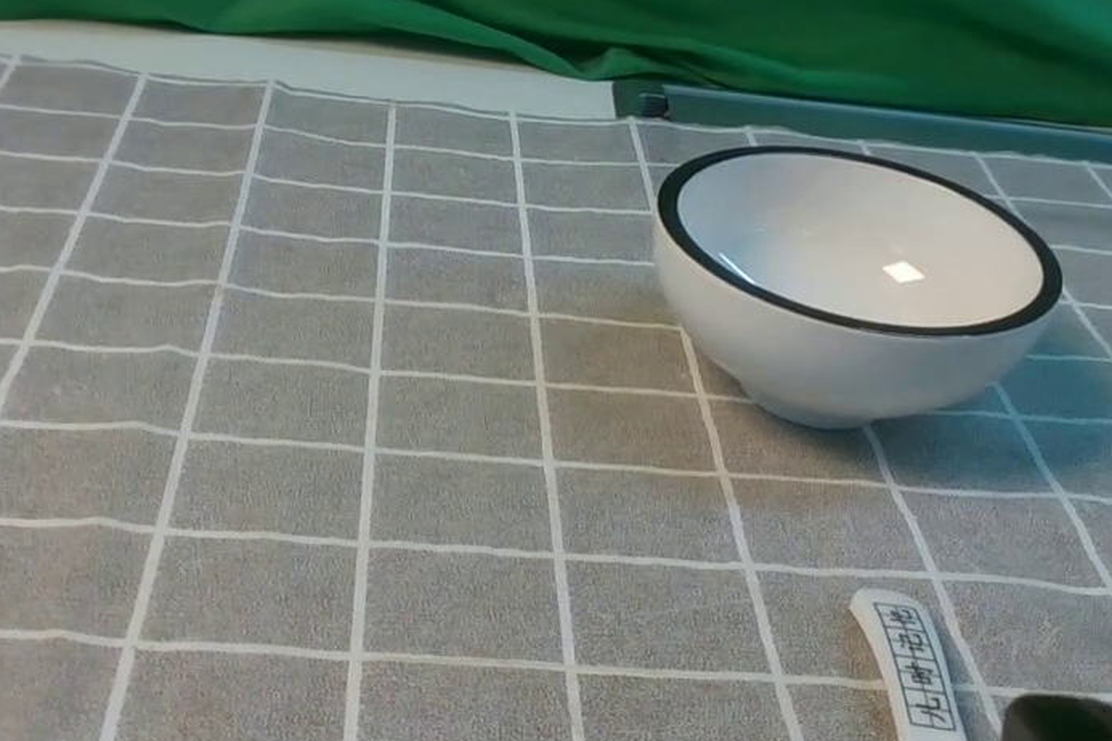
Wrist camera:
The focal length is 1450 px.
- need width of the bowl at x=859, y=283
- About 0.105 m across.
